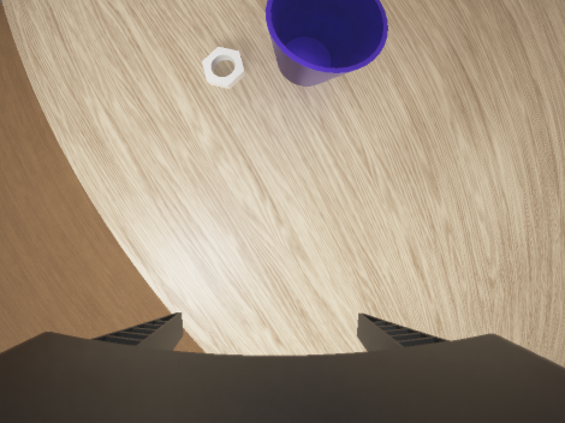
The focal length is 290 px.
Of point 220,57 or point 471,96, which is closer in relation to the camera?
point 220,57

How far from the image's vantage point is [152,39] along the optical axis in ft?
0.728

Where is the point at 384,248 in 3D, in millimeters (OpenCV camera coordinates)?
(105, 37, 285)

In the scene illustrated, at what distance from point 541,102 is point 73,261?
149.6 cm

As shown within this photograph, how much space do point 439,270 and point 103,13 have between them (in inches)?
18.05

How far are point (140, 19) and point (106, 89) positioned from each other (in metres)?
0.076

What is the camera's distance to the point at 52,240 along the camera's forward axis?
3.243ft

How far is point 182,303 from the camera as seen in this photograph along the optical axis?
0.288m

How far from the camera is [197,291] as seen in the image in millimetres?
285

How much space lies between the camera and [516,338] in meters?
0.343

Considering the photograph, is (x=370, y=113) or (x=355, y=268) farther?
(x=355, y=268)

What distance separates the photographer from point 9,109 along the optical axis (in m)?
0.829

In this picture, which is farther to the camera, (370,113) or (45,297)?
(45,297)

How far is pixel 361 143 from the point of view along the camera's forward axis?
25.9 cm

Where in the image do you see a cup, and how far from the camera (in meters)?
(323,25), 0.201 meters

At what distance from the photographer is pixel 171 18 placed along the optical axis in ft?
0.717

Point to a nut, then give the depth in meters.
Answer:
(219, 58), 0.224 meters

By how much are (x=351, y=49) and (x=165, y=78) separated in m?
0.163

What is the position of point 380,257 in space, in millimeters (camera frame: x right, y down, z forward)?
(102, 47, 288)
